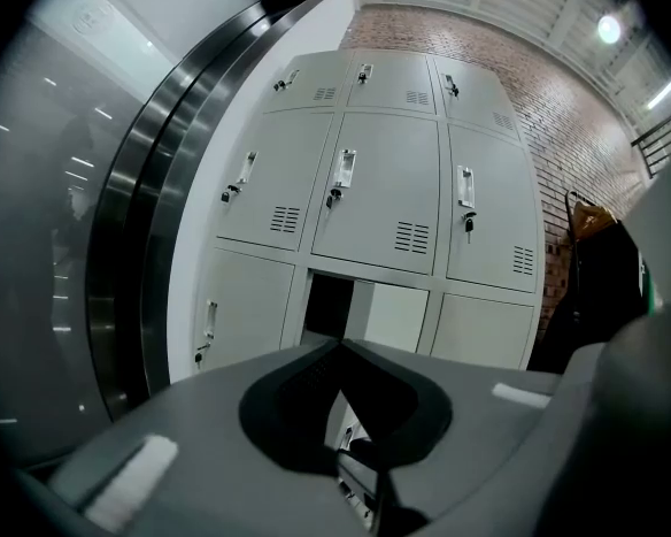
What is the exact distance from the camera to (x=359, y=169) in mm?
366

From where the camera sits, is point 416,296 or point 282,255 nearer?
point 416,296

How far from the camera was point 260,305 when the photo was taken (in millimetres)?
388

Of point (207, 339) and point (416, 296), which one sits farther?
point (207, 339)

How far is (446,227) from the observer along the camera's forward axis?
0.324m

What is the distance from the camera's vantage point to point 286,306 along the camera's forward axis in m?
0.376

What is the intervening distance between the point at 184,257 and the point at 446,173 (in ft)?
2.264

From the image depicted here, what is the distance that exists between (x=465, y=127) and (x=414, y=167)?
0.233 metres

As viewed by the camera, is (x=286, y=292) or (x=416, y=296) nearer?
(x=416, y=296)

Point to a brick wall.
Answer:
[547, 83]

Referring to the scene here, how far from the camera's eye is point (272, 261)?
1.275 feet

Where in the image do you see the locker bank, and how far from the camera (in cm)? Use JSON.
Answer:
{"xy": [380, 198], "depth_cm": 35.3}

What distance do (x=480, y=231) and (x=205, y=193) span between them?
2.309 feet

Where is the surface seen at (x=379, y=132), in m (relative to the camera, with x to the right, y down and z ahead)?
(0.113, -0.345, 0.363)

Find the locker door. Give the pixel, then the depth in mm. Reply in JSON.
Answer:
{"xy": [394, 316], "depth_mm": 333}

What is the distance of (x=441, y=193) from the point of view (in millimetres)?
329

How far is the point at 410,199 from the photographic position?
341mm

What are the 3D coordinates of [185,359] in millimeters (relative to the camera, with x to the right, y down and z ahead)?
(-454, 282, 398)

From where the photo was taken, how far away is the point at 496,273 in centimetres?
29.6

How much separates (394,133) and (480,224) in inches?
11.91
